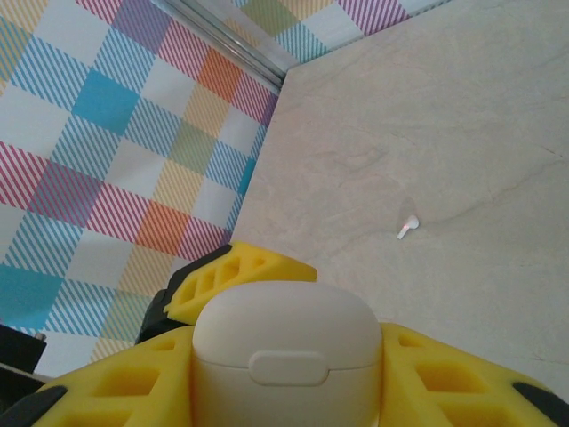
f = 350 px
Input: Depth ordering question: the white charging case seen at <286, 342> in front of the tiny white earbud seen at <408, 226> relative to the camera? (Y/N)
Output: Y
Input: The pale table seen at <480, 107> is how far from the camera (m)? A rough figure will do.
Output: about 0.41 metres
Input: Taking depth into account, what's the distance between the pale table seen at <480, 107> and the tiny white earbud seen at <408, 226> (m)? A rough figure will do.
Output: about 0.16 metres
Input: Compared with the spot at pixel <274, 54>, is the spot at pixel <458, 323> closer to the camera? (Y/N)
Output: Y
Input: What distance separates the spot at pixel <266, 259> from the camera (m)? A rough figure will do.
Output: about 0.13 metres
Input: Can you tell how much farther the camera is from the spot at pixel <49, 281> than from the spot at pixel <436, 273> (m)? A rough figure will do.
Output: about 0.19 metres
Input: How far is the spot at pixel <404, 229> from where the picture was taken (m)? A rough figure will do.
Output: about 0.42 metres
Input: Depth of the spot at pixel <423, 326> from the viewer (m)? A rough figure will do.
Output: about 0.37 metres
